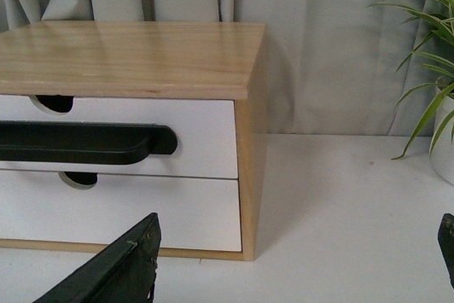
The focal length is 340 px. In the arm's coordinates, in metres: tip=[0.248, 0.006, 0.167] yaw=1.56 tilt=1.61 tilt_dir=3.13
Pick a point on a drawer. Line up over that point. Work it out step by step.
Drawer: at (206, 142)
Where the gripper would land: below the image
Offset right in the image ≈ -0.062 m
Offset up in the image ≈ 0.187 m
Image right, in the arm's axes = (cos(yaw), sin(yaw)) = (cos(1.56), sin(1.56)) = (0.011, 1.000)
Image up, in the arm's axes = (-sin(yaw), cos(yaw)) = (-1.000, 0.011)
Move = offset right × image right + offset up × image up = -0.062 × (0.011, 1.000) + 0.187 × (-1.000, 0.011) = (-0.188, -0.060) m
New position = tip + move = (0.248, 0.006) + (-0.188, -0.060) = (0.060, -0.054) m
Length of the move = √((-0.188)² + (-0.060)²) = 0.197 m
Already lined up (within 0.02 m)? 0.197 ≥ 0.02, so no
